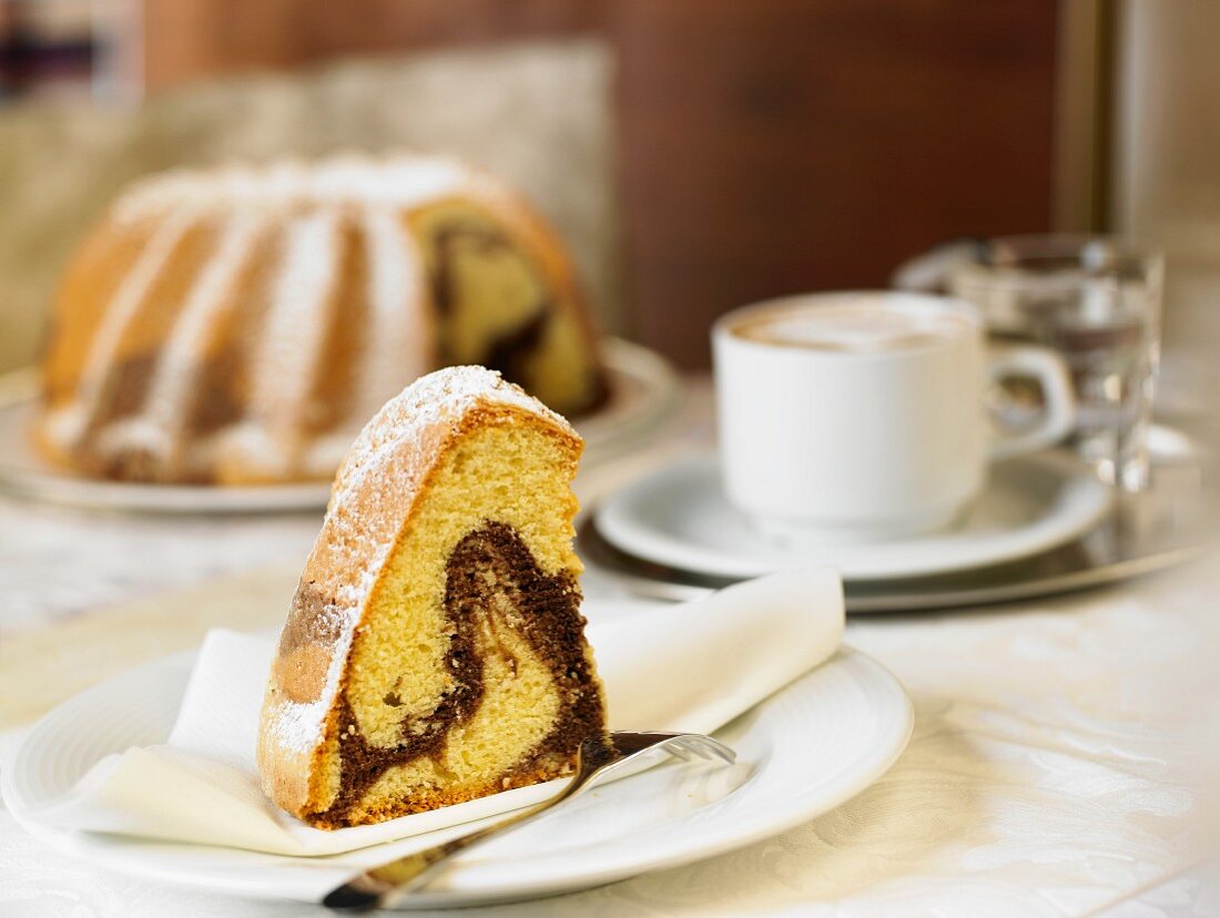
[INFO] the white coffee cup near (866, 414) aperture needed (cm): 7.5
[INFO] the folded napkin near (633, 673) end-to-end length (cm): 20.4
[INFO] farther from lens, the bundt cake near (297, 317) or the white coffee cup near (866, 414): bundt cake
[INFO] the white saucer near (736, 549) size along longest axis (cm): 16.0
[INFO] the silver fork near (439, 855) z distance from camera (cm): 48.3
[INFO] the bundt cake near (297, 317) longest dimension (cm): 20.3
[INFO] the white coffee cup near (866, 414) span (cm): 10.8
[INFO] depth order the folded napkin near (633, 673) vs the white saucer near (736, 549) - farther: white saucer
